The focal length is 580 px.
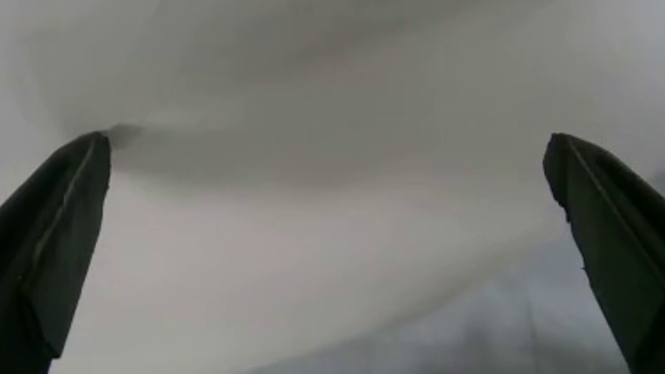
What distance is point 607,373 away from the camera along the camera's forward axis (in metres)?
0.61

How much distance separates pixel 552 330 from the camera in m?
0.64

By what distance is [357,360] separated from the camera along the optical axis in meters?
0.79

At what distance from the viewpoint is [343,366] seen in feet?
2.65

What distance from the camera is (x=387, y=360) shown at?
0.76 meters

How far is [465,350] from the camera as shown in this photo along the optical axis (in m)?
0.70
